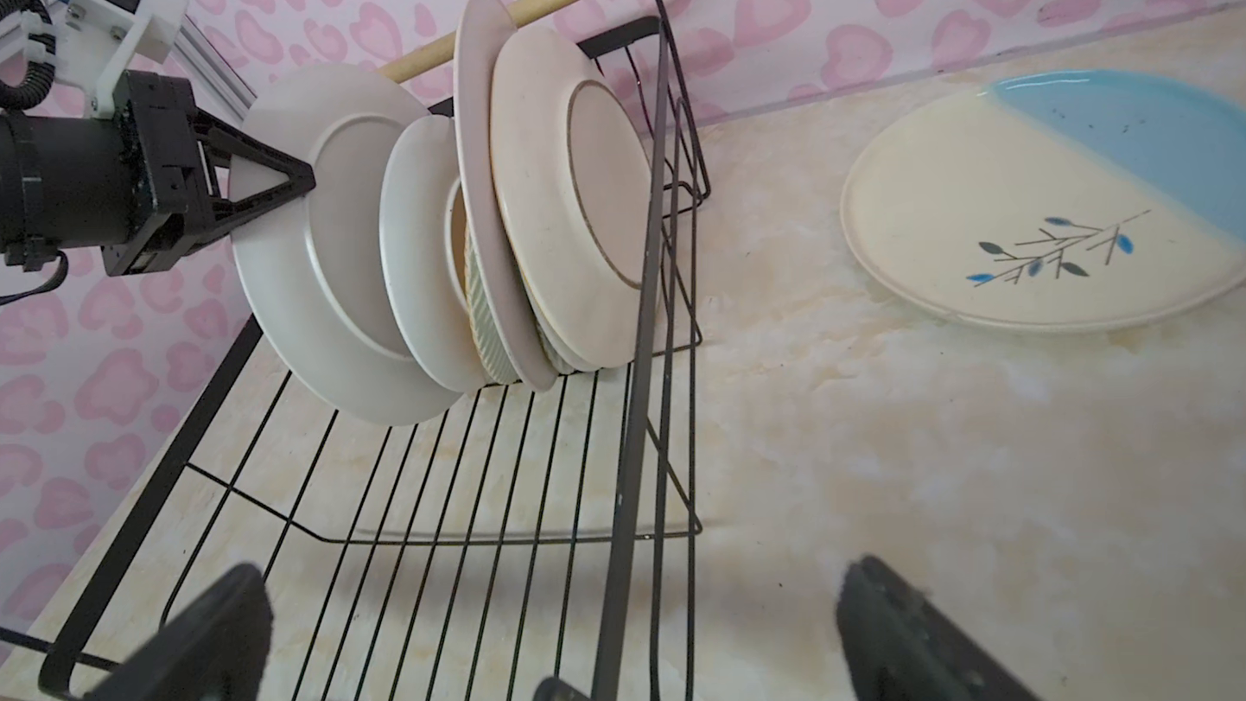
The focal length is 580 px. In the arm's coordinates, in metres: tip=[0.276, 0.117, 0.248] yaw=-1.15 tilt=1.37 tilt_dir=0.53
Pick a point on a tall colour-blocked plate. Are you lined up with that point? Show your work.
Tall colour-blocked plate: at (1069, 201)
Where the gripper would land if lowered straight down: below the image
Error right in the image: about 0.230 m
Error up in the image: about 0.243 m
Image right, in the arm's axes = (cos(yaw), sin(yaw)) = (cos(-1.15), sin(-1.15)) = (0.408, -0.913)
Image up, in the arm's axes = (-sin(yaw), cos(yaw)) = (0.913, 0.408)
Move = error right * image right + error up * image up = 0.230 * (0.408, -0.913) + 0.243 * (0.913, 0.408) = (0.316, -0.111) m
Target = tip + move = (0.276, 0.117) + (0.316, -0.111) = (0.592, 0.006) m
Length of the move = sqrt(0.316^2 + (-0.111)^2) = 0.335 m
Lined up (within 0.02 m)? 0.335 >= 0.02, so no
